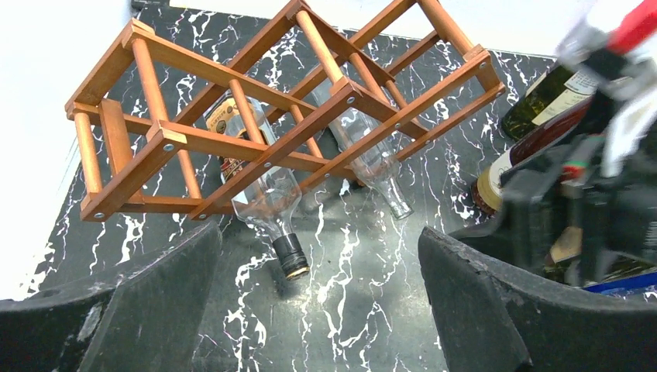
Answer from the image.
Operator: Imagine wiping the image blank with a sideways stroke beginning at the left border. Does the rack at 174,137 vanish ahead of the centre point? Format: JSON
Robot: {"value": "yes"}
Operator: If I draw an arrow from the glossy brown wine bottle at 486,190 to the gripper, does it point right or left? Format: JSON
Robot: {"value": "left"}
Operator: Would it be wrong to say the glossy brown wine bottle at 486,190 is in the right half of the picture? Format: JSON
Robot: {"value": "no"}
